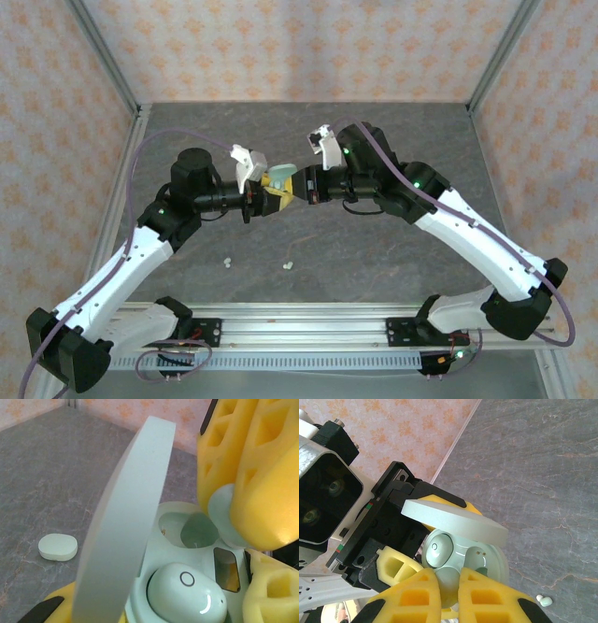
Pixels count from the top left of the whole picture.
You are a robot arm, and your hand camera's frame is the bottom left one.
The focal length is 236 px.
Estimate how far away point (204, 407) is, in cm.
72.3
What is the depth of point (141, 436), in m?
0.06
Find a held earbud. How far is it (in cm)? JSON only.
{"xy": [225, 510], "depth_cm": 6.9}
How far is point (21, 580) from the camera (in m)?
0.35
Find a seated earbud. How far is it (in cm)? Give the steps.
Location: (187, 596)
Edge pixels: (147, 592), (223, 592)
Size in the image = 223 − 147 = 76 px
Actual size ≈ 2.0 cm
Depth = focal length × actual size ÷ size in the image = 236 × 2.0 ÷ 76 = 6.2 cm
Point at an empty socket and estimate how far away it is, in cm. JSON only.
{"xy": [198, 532], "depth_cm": 9.3}
